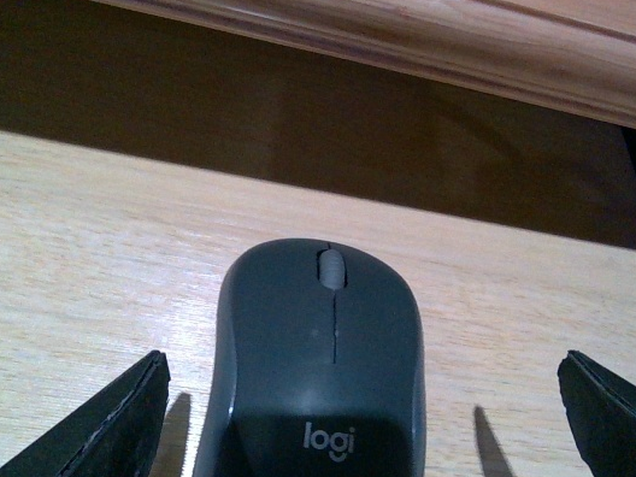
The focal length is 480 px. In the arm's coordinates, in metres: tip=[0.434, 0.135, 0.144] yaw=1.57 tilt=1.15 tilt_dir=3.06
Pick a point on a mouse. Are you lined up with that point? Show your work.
Mouse: at (318, 376)
Spot straight below the gripper: (348, 384)
Offset right in the image ~ -0.007 m
Offset up in the image ~ 0.001 m
Image right, in the arm's axes = (cos(yaw), sin(yaw)) = (cos(1.57), sin(1.57)) = (0.001, 1.000)
Image up, in the arm's axes = (-sin(yaw), cos(yaw)) = (-1.000, 0.001)
Move = offset right * image right + offset up * image up = -0.007 * (0.001, 1.000) + 0.001 * (-1.000, 0.001) = (-0.001, -0.007) m
New position = tip + move = (0.434, 0.135) + (-0.001, -0.007) = (0.433, 0.128) m
Distance to move = sqrt((-0.001)**2 + (-0.007)**2) = 0.007 m
Lined up (within 0.02 m)? 0.007 < 0.02, so yes
